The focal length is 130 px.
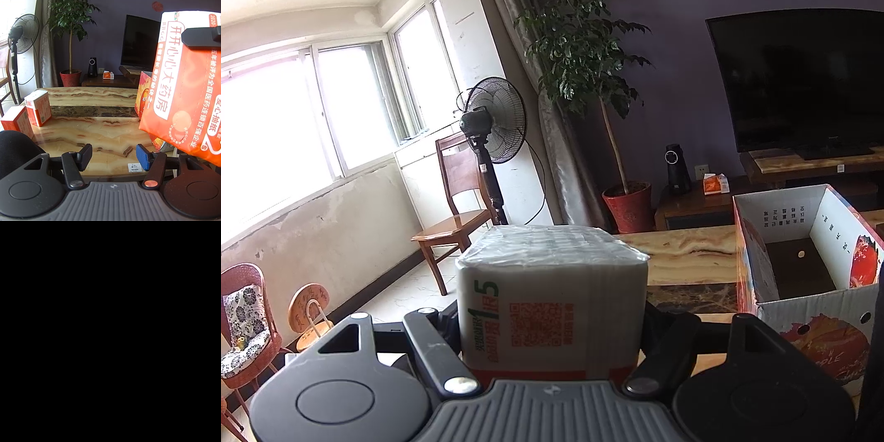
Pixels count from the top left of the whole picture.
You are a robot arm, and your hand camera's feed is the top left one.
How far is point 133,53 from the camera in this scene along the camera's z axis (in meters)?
1.409

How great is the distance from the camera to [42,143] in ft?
1.383

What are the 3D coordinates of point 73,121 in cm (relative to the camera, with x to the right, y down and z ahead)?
(-16.6, 4.9, 55.5)

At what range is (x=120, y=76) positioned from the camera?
1.674m

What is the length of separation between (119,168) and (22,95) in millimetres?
1565

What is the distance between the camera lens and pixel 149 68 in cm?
159.3

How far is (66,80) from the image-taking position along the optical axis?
1368mm

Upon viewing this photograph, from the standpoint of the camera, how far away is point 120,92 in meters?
0.891

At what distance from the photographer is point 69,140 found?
0.451m

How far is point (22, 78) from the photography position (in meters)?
1.224

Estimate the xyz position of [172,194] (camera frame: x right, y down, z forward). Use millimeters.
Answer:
(31, 42, 47)

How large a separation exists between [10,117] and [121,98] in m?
0.637

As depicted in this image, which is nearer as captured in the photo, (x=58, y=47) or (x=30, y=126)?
(x=30, y=126)

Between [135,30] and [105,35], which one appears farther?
[105,35]

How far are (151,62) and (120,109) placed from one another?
1129 mm

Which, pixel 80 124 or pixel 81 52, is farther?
pixel 81 52

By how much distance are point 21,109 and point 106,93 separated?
0.569 m
